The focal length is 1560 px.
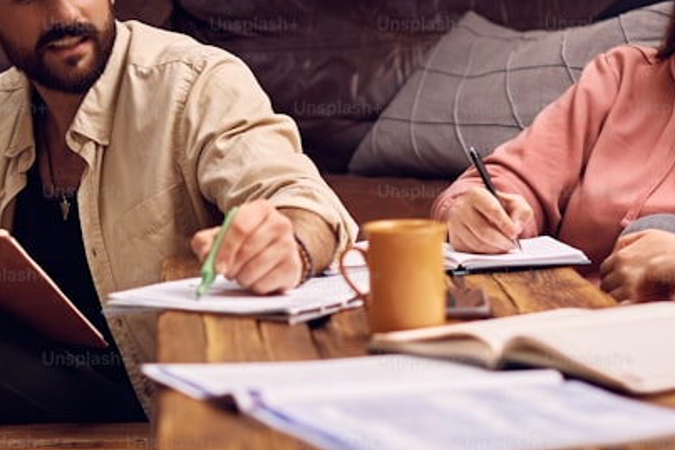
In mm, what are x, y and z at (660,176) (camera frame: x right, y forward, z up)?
(456, 2197, 69)

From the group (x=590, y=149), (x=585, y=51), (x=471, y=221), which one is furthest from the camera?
(x=585, y=51)

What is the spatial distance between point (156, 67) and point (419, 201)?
1171mm

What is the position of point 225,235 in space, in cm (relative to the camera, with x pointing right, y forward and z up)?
(-12, 170, -1)

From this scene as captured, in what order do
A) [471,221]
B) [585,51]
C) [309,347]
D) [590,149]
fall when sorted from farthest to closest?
1. [585,51]
2. [590,149]
3. [471,221]
4. [309,347]

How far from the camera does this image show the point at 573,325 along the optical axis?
139 centimetres

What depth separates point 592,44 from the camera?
350cm

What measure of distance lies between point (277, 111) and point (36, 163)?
4.87 ft

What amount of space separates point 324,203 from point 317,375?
0.66m

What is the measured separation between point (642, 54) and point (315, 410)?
1.32 meters

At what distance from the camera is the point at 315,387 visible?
1240 mm

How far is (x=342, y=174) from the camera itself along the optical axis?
3752 mm

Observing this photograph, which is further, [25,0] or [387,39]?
[387,39]

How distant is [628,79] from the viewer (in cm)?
231

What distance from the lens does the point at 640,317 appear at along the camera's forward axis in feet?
4.71

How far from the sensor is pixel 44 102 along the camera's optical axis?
2.36 meters

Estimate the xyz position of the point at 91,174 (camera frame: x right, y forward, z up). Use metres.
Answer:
(-0.36, 2.26, 0.07)

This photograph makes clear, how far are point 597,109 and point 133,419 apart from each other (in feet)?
2.68

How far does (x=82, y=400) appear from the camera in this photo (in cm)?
210

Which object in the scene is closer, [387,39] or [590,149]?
[590,149]

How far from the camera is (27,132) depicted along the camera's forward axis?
2.33m

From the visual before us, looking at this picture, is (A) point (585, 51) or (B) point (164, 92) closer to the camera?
(B) point (164, 92)

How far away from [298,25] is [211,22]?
0.74 ft
